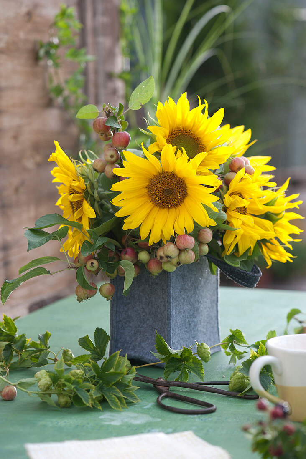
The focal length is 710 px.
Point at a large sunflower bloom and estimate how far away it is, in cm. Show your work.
Location: (72, 200)
Edge pixels: (57, 142), (77, 253)
Span in pixels = √((77 − 57)² + (253 − 142)²) = 113 px
Real span ≈ 15.1 cm
Distance = focal length × real span / span in pixels = 710 × 15.1 / 113 = 94.9 cm
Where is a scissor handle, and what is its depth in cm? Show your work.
Location: (184, 399)
Edge pixels: (157, 397), (215, 411)
Span in pixels = √((215 − 157)² + (411 − 397)²) = 60 px
Real span ≈ 7.1 cm
Distance = focal length × real span / span in pixels = 710 × 7.1 / 60 = 84.0 cm
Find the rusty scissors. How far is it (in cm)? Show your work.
Location: (196, 386)
Edge pixels: (133, 379), (257, 398)
Span in pixels = √((257 − 133)² + (398 − 379)²) = 125 px
Real span ≈ 15.7 cm
Distance = focal length × real span / span in pixels = 710 × 15.7 / 125 = 89.2 cm
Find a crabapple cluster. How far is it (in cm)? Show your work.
Location: (109, 147)
Edge pixels: (106, 118), (110, 178)
Span in pixels = √((110 − 106)² + (178 − 118)²) = 60 px
Real span ≈ 7.9 cm
Distance = focal length × real span / span in pixels = 710 × 7.9 / 60 = 93.5 cm
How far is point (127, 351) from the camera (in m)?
1.004
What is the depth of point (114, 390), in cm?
85.4
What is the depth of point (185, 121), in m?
0.914
